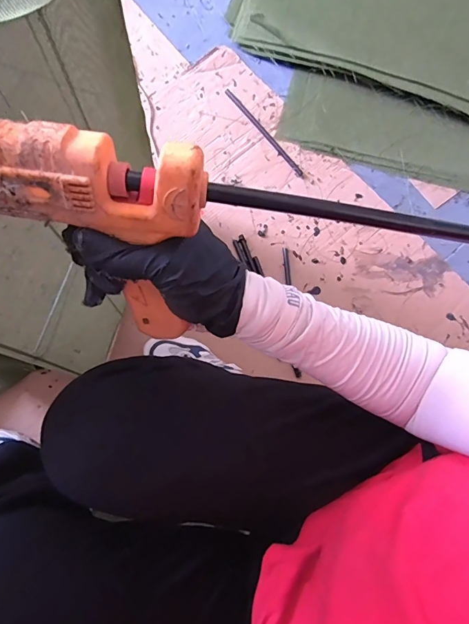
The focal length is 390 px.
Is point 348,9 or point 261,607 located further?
point 348,9

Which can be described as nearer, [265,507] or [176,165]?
[176,165]

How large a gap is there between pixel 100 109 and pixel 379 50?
66.6 centimetres

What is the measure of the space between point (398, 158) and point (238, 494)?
83.8 cm

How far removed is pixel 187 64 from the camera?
0.95 m

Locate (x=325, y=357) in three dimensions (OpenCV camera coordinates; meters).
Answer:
(0.075, 0.039, 0.327)

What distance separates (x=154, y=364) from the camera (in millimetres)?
370

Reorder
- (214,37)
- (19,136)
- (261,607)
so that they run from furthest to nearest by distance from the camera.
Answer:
(214,37) → (261,607) → (19,136)

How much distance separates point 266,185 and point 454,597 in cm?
79.9

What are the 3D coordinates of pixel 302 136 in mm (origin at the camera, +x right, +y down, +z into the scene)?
(154, -401, 915)

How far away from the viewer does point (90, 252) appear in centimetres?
24.6

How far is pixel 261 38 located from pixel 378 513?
1.02m

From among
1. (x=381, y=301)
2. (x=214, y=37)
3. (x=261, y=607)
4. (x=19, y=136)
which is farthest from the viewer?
(x=214, y=37)

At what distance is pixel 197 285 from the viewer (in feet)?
0.85

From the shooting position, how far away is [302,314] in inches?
11.94

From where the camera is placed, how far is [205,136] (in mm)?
909

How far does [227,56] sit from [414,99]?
1.462 ft

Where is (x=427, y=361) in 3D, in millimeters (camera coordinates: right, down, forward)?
(175, 45, 356)

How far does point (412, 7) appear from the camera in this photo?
92.0 cm

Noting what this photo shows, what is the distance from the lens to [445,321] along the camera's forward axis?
83.9 centimetres

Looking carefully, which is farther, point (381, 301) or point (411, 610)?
point (381, 301)

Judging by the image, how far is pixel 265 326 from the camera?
295mm

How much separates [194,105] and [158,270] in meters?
0.81
